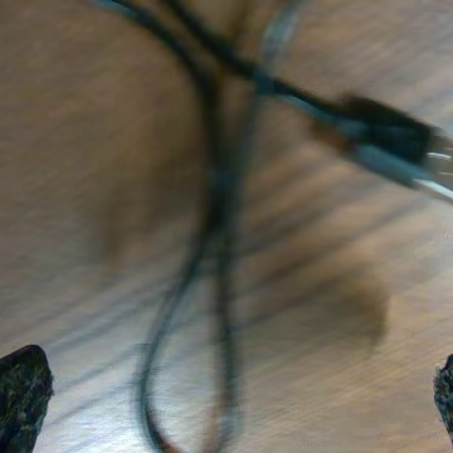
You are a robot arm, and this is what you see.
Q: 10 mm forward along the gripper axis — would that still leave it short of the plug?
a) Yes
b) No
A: a)
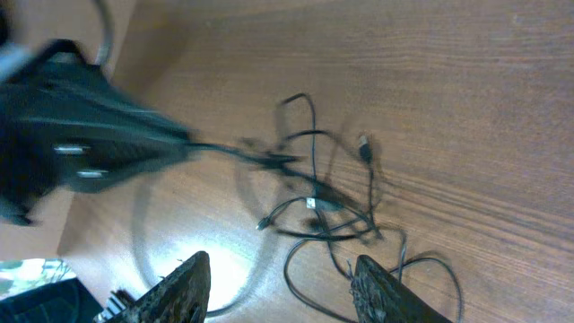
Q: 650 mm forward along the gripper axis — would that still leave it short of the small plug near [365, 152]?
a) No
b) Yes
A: a)
